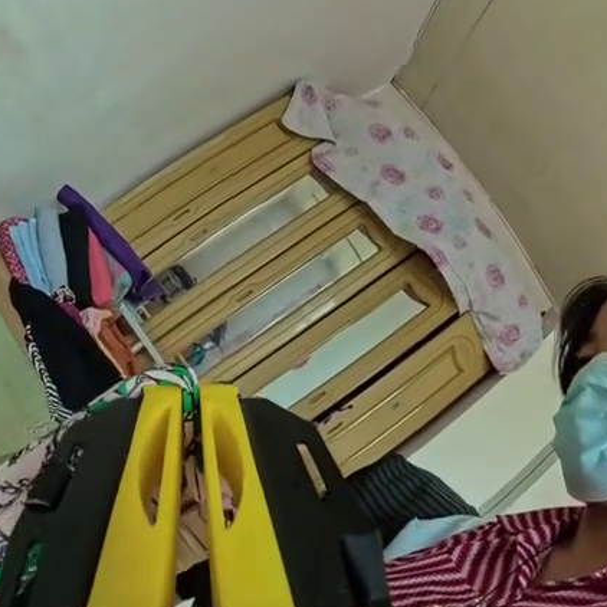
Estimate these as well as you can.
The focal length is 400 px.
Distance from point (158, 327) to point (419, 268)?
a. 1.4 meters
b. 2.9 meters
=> a
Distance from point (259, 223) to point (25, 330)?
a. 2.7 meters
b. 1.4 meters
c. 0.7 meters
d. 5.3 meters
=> b
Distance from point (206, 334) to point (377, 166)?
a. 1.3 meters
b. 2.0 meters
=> a
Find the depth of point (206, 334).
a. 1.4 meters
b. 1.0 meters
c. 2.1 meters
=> c
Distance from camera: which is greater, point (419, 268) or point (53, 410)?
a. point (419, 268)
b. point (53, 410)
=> a
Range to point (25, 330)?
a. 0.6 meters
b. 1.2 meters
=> b
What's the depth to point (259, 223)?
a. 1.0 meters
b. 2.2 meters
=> b
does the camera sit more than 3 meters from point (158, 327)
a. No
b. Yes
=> a
